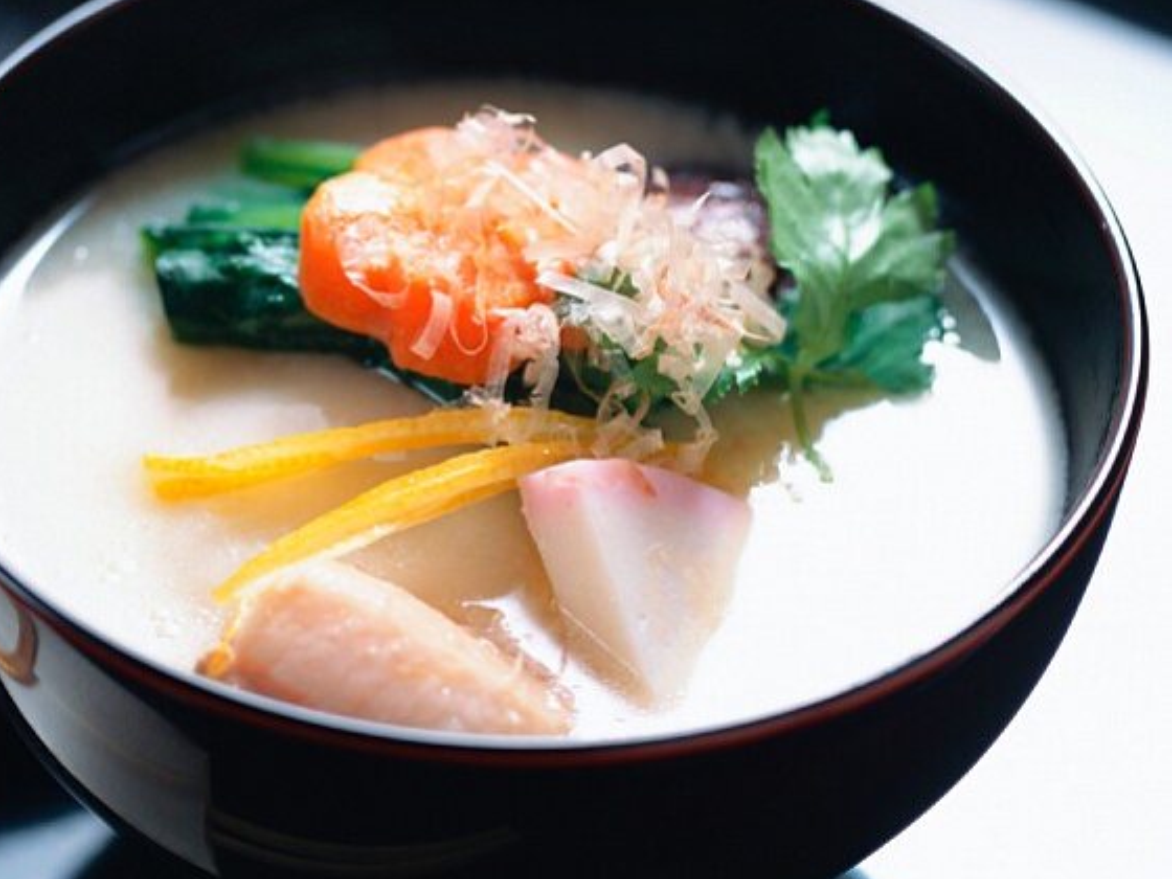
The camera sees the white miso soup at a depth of 0.417 meters.
